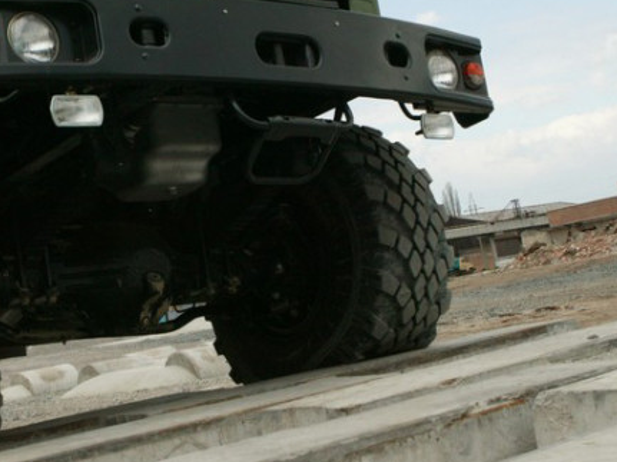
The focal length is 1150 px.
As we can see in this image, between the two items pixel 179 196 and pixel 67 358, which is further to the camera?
pixel 67 358

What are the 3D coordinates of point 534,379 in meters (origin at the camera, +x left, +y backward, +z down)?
(-0.57, -3.04, 0.38)

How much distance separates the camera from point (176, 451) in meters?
3.02

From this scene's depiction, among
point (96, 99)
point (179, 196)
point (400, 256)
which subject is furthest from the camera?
point (400, 256)

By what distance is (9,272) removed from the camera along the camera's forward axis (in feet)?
12.6

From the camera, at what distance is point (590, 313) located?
34.1 feet

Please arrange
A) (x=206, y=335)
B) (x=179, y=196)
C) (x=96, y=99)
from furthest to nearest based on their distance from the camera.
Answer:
(x=206, y=335)
(x=179, y=196)
(x=96, y=99)

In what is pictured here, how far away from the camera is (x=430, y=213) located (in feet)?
15.3

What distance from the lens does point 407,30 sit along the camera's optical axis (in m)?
3.97

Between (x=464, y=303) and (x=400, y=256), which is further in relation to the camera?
(x=464, y=303)

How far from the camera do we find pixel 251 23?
11.2 ft

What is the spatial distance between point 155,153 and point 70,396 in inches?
282

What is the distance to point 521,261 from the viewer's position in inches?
1006

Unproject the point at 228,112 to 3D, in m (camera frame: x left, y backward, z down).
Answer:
(0.27, -3.82, -0.40)

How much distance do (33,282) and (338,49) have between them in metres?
1.30

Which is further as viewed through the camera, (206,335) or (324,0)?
(206,335)

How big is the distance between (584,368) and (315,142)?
149cm

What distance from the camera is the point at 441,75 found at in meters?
4.14

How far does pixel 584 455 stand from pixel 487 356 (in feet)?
6.41

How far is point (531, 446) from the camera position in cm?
278

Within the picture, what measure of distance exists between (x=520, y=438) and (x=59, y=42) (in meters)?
1.57

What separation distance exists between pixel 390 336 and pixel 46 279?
4.54 ft

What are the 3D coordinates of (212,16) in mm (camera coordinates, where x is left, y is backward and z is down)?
(280, -3310, -625)
